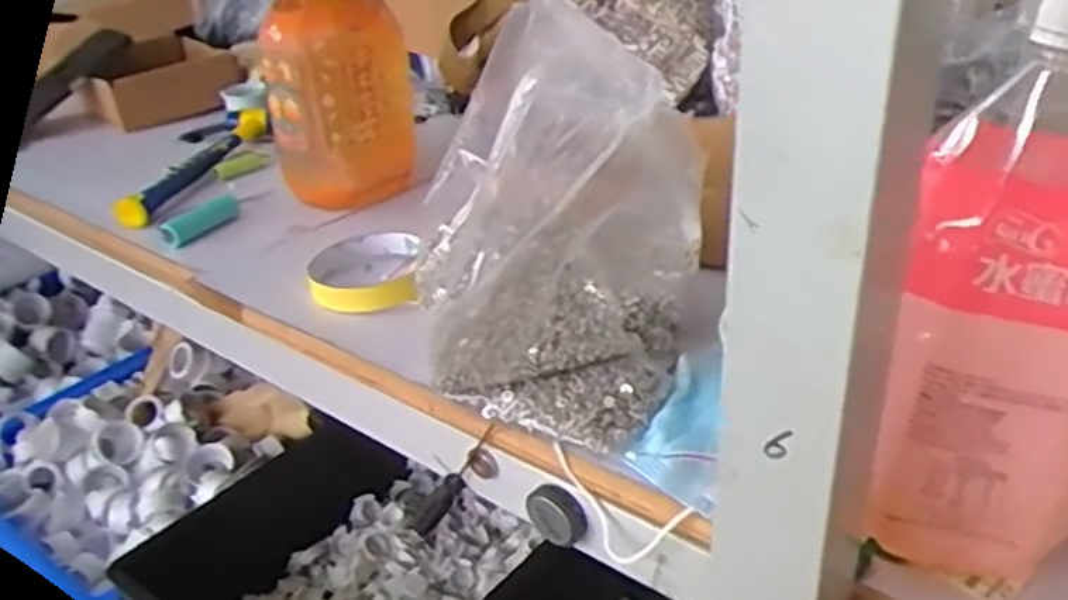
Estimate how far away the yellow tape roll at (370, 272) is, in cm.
60.2
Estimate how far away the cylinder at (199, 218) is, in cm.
70.3
